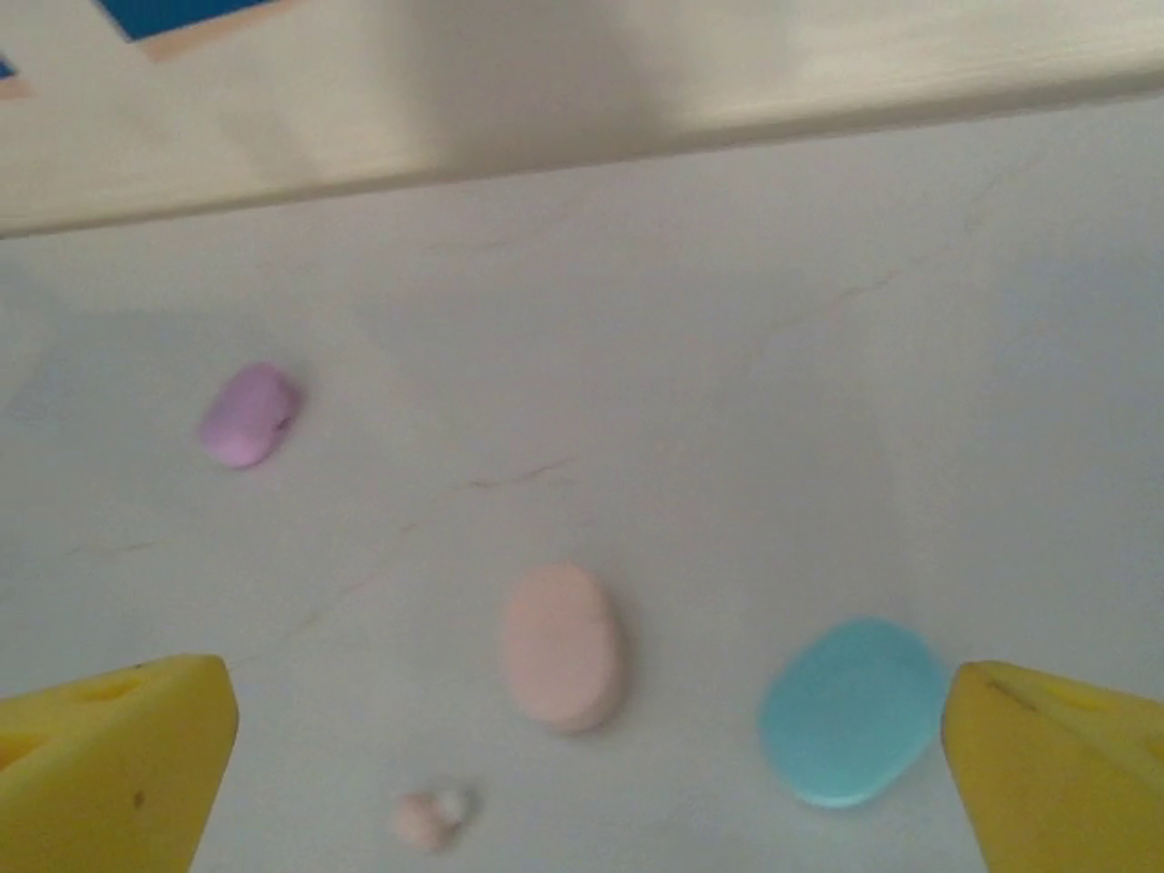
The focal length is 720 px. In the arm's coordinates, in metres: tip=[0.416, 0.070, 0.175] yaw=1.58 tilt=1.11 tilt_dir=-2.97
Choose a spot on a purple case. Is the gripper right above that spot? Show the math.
Purple case: pixel (248, 419)
Going straight down, the gripper lands at: (749, 838)
Gap right in the picture ~ -0.235 m
Gap up in the picture ~ 0.200 m
Picture right, in the arm's axes = (cos(yaw), sin(yaw)) = (cos(1.58), sin(1.58)) = (-0.009, 1.000)
Picture up, in the arm's axes = (-sin(yaw), cos(yaw)) = (-1.000, -0.009)
Move = gap right * picture right + gap up * picture up = -0.235 * (-0.009, 1.000) + 0.200 * (-1.000, -0.009) = (-0.198, -0.237) m
Goal = tip + move = (0.416, 0.070) + (-0.198, -0.237) = (0.218, -0.167) m
Distance to move = sqrt((-0.198)**2 + (-0.237)**2) = 0.309 m
Lined up (within 0.02 m)? 0.309 >= 0.02, so no
